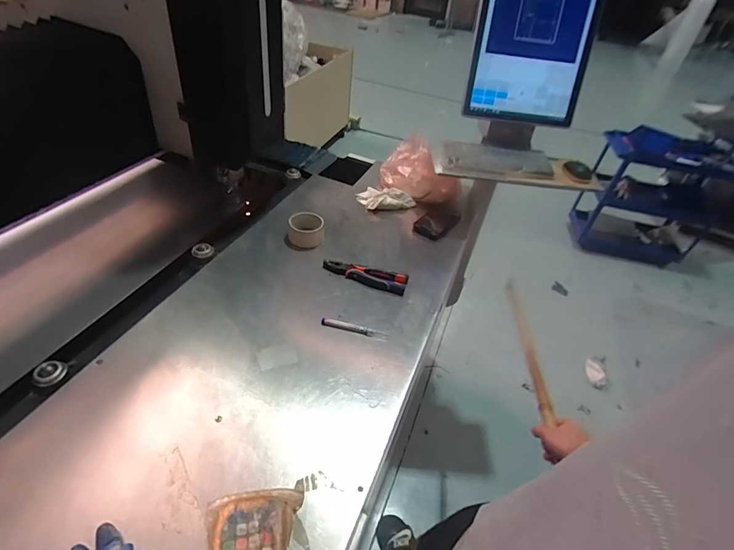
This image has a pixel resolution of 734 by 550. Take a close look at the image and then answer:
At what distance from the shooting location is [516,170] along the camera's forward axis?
960mm

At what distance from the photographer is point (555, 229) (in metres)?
2.169

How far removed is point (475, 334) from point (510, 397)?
0.306m

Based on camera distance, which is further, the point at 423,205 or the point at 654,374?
the point at 654,374

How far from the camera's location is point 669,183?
6.396ft

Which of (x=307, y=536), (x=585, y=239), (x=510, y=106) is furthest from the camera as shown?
(x=585, y=239)

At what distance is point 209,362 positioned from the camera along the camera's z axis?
70.1 centimetres

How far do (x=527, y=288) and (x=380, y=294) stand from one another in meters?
1.346

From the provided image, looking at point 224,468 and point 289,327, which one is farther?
point 289,327

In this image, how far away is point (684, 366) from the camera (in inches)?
67.90

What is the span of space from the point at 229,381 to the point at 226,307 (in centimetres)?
16.1

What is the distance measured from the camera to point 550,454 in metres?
0.695

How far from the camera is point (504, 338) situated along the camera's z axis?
1.815 metres

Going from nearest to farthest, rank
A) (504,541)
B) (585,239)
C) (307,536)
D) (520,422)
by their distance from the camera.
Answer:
1. (504,541)
2. (307,536)
3. (520,422)
4. (585,239)

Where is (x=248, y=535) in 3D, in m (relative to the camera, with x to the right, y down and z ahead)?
(-0.148, 0.325, 0.501)

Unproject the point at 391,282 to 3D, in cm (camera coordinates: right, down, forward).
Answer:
(5.3, 1.7, 88.0)

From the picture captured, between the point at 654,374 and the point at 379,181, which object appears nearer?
the point at 379,181

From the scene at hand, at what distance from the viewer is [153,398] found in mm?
644

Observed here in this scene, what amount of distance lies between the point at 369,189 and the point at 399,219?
0.124 meters

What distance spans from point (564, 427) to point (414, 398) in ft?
3.201

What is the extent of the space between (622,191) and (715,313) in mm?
713

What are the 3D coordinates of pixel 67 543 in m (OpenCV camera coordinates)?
(-0.369, 0.331, 0.495)

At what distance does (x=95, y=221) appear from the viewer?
1018mm
